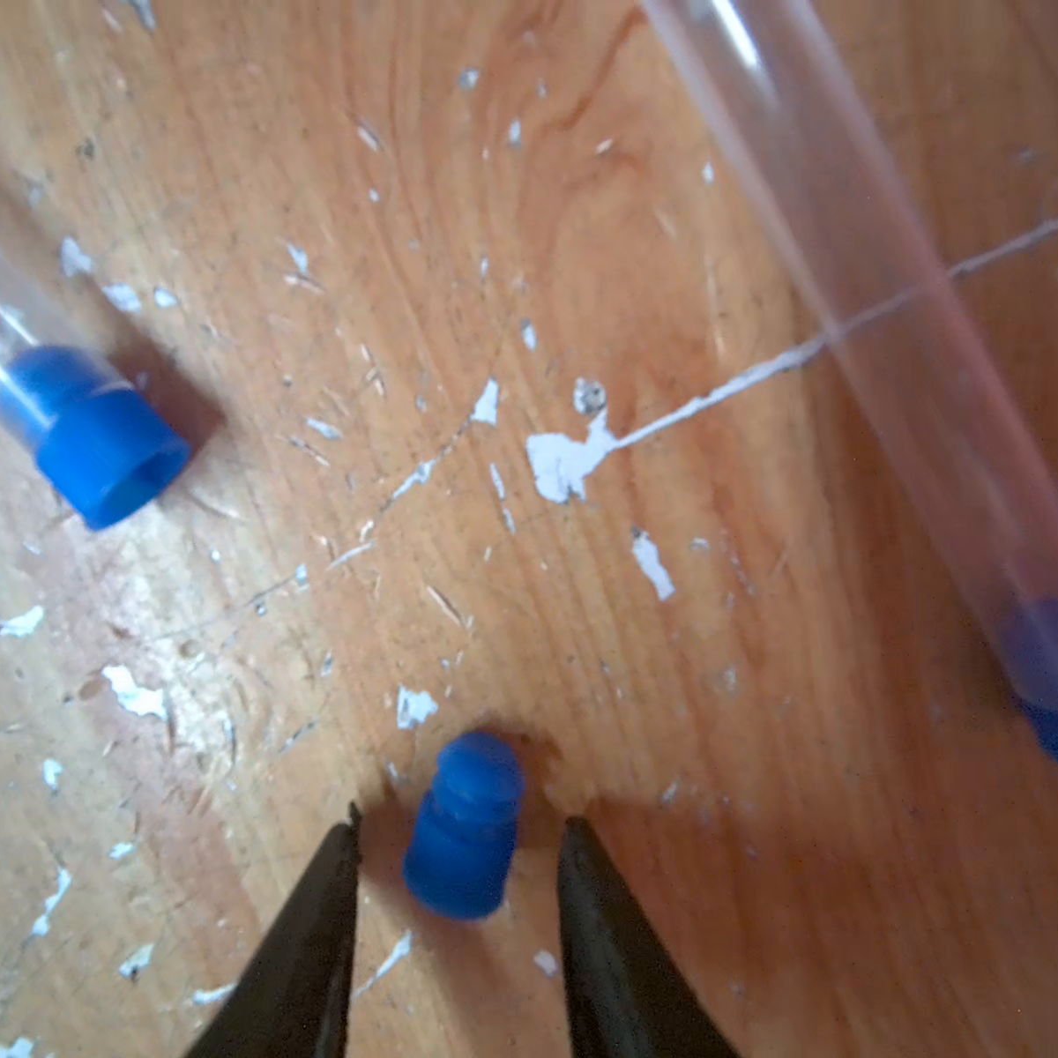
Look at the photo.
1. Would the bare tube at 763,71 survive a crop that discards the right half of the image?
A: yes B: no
B
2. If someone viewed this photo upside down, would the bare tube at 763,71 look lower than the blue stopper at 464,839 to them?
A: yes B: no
A
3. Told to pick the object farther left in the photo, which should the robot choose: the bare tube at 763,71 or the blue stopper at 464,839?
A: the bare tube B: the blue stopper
B
